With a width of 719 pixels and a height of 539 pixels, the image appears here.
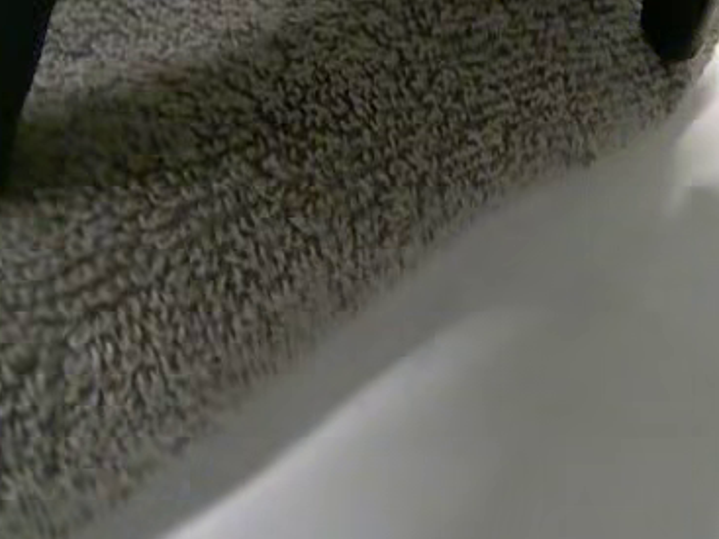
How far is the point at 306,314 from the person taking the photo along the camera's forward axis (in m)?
0.130

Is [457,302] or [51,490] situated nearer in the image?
[51,490]

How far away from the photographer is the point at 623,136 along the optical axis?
0.180m

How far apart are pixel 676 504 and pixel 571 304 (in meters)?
0.042

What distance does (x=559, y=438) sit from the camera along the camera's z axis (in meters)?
0.117

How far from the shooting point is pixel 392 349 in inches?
5.04

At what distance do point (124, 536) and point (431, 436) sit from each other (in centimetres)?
4.5

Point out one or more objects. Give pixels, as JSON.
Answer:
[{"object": "towel", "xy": [306, 202]}]

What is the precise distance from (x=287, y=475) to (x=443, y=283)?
4.8 centimetres

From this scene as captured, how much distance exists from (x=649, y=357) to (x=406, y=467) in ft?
0.166

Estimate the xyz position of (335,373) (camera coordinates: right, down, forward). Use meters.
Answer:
(-0.004, 0.017, 0.125)

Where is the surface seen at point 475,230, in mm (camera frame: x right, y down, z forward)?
(23, -8, 152)

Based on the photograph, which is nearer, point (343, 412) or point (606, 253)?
point (343, 412)

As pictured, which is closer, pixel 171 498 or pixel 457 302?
pixel 171 498

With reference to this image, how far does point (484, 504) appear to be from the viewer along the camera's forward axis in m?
0.107

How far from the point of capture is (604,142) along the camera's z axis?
17.5cm

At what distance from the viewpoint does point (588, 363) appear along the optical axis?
0.129 meters

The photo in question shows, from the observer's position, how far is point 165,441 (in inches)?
4.72
